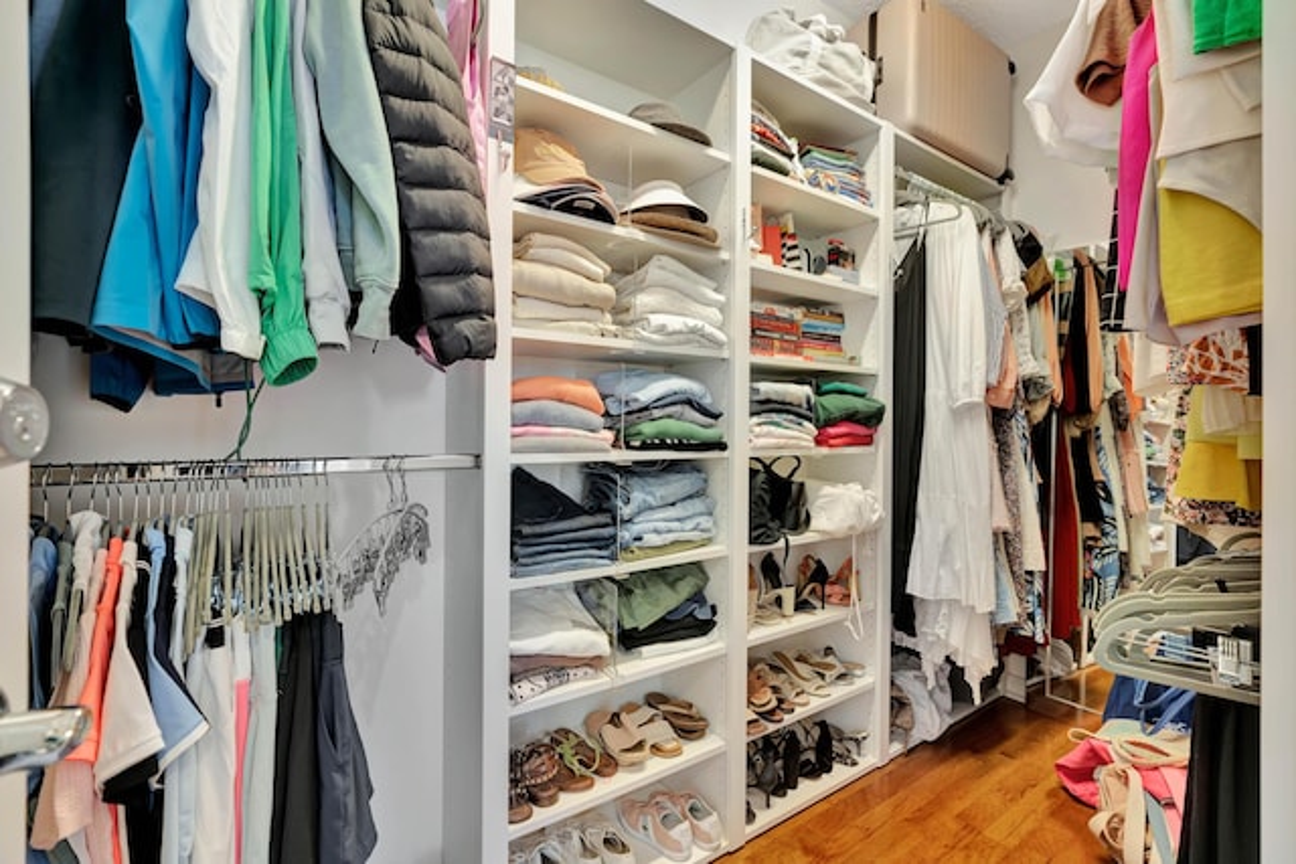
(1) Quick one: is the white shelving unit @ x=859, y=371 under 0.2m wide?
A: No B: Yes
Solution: A
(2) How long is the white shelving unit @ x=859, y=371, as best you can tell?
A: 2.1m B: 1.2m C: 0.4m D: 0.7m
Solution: A
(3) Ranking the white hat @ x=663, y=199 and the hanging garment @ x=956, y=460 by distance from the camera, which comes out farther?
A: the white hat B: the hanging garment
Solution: B
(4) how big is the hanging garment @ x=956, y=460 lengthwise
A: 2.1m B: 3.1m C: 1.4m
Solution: C
